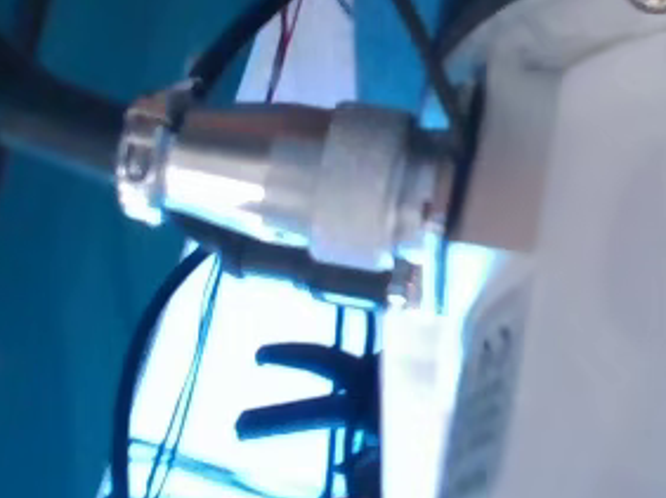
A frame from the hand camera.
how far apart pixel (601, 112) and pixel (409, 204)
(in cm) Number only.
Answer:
3.2
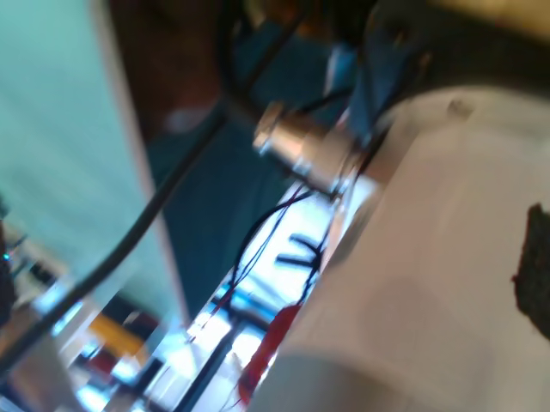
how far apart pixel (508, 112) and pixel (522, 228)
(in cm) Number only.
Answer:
4.7
